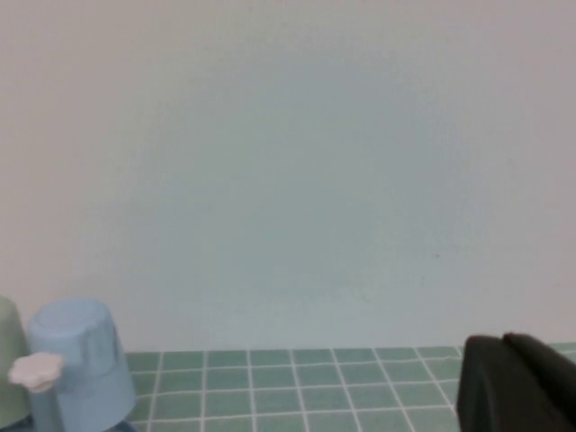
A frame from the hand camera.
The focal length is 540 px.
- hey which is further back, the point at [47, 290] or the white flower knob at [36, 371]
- The point at [47, 290], it's more distant.
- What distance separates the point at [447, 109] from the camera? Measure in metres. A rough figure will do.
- Approximately 0.46 m.
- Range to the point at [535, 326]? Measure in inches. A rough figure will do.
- Depth: 21 in.
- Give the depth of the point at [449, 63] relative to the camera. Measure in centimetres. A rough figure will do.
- Close to 45 cm.
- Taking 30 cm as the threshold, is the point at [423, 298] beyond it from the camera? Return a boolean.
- True
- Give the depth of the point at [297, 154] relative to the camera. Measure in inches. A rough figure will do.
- The point at [297, 154] sits about 18 in away.
